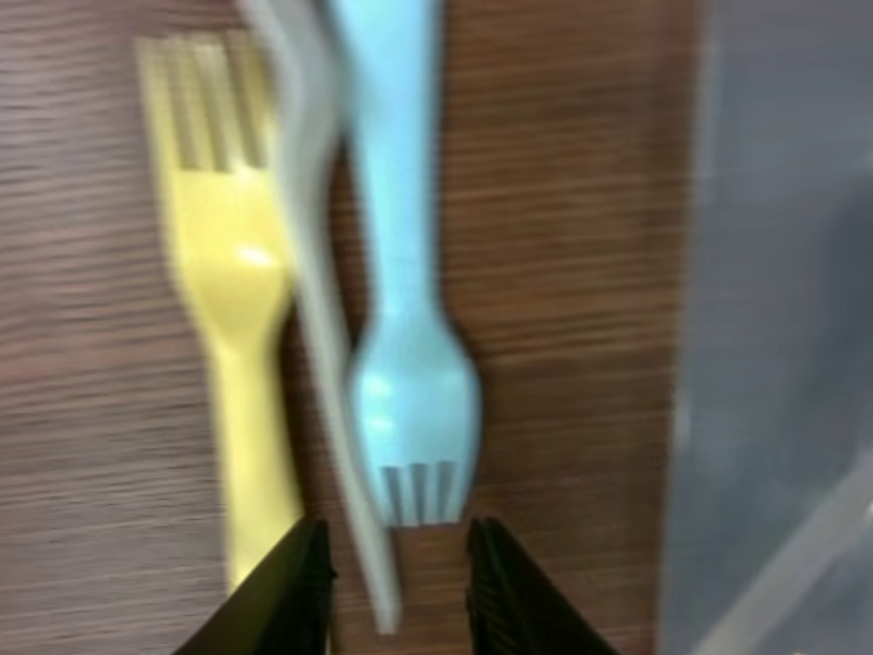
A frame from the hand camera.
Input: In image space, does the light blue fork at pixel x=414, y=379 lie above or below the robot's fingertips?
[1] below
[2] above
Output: [2]
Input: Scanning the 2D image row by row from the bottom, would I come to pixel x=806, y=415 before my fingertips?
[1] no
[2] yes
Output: [1]
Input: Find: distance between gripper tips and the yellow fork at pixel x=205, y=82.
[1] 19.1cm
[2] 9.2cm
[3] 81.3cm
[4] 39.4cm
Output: [2]
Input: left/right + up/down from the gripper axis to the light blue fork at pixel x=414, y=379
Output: right by 0.3cm, up by 0.8cm
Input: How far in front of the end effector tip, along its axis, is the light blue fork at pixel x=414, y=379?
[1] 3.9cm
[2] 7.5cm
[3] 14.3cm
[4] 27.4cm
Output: [1]
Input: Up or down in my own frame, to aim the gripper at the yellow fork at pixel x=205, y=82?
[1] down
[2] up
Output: [2]
